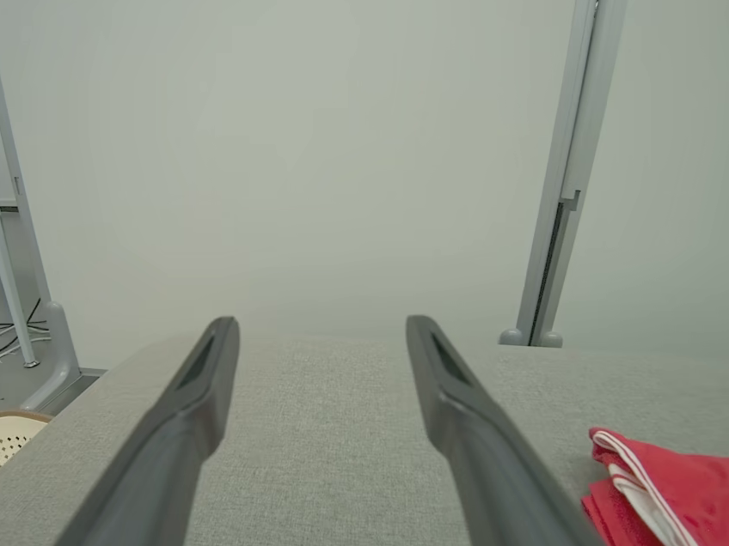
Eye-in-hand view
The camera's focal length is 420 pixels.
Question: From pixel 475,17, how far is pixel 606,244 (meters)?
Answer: approximately 0.435 m

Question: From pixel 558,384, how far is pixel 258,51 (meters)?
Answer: approximately 0.664 m

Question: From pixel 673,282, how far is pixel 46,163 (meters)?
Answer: approximately 1.181 m

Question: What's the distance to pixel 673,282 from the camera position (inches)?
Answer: approximately 30.4 in

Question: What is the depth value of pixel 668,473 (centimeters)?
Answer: approximately 26.1 cm

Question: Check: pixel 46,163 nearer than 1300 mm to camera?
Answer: yes

